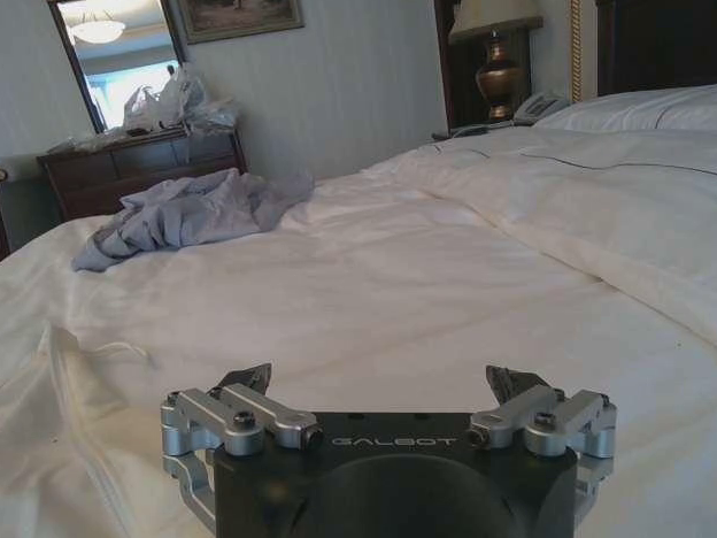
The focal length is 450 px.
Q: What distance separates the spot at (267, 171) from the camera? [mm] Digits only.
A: 3279
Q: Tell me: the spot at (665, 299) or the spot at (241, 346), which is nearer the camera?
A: spot at (665, 299)
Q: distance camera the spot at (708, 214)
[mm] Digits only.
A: 408
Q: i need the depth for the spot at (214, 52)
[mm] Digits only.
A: 3009
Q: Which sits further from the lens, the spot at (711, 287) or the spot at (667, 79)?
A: spot at (667, 79)
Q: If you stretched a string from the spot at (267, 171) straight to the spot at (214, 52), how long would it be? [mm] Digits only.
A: 858
